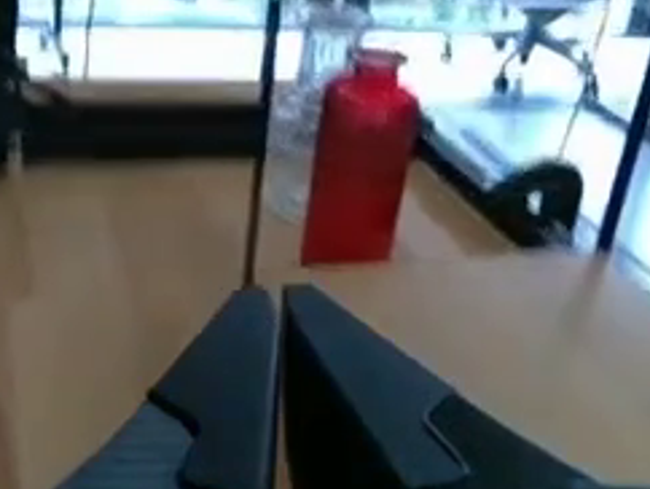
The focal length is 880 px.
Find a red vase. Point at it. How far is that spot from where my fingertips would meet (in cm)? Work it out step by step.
Where the fingertips would meet: pixel (282, 321), depth ≈ 10.9 cm
Red vase: pixel (369, 127), depth ≈ 47.0 cm
Ahead = object depth − fingertip depth = 47.0 − 10.9 = 36.1 cm
Right of the fingertips ≈ 8.2 cm
Down from the fingertips ≈ -4.3 cm
Distance = √(ahead² + right² + down²) = √(36.1² + 8.2² + (-4.3)²) = 37.3 cm
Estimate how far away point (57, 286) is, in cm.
48.1
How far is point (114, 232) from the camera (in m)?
0.540
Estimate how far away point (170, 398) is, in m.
0.074
